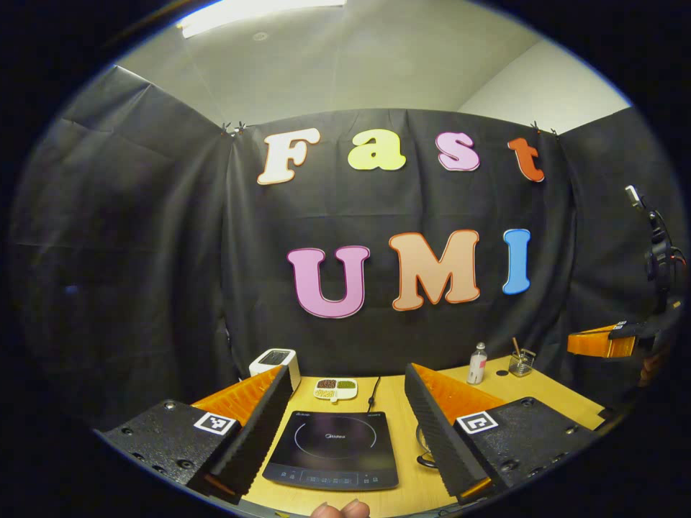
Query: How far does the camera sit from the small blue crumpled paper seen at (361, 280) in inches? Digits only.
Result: Small blue crumpled paper not visible.
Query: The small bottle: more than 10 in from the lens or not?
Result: Yes.
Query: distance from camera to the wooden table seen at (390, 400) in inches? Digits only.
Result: 23.9
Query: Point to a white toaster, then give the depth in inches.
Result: (273, 360), 27.2 in
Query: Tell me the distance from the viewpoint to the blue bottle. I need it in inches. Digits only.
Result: Can't see any blue bottle.
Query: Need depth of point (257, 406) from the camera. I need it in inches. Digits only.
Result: 3.3
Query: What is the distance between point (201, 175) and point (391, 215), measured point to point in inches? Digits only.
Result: 30.6
